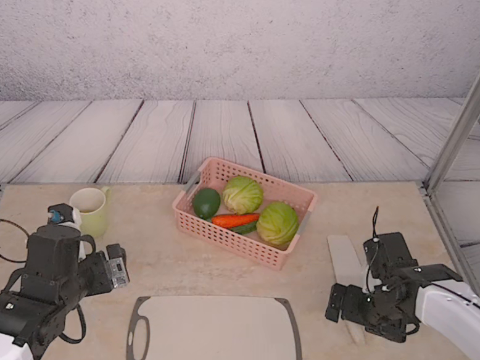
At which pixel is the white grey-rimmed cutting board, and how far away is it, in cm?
(248, 343), 94.7 cm
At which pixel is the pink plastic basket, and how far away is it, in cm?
(211, 173), 121.6 cm
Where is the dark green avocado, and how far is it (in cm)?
(205, 204), 114.9 cm
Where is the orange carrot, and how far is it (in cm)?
(224, 221), 112.8 cm
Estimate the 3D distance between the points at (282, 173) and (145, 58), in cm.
47.8
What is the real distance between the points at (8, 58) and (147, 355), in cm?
69.0
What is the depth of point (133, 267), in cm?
107.6
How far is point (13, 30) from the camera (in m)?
0.954
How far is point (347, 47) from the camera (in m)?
0.984
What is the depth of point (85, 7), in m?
0.922
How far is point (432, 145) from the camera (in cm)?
117.7
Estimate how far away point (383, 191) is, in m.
1.232
